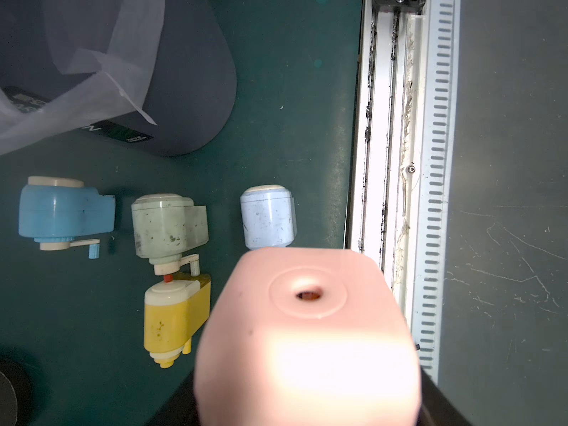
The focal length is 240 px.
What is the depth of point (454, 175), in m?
0.324
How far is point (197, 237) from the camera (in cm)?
30.2
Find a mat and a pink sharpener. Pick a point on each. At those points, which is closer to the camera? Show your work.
Mat: pixel (280, 74), depth ≈ 33.7 cm
Pink sharpener: pixel (306, 332), depth ≈ 5.8 cm
Compare the depths: 5.8 < 33.7
Closer: pink sharpener
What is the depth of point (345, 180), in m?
0.334
